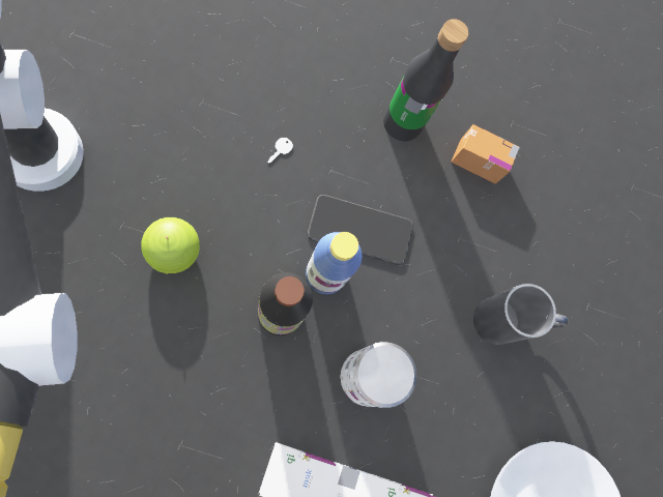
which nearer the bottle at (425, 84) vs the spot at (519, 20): the bottle at (425, 84)
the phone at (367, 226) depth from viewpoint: 32.8 inches
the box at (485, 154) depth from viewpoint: 32.9 inches
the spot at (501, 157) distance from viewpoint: 33.0 inches
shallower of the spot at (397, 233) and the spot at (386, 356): the spot at (386, 356)
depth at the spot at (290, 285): 24.7 inches
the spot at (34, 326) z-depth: 19.7 inches
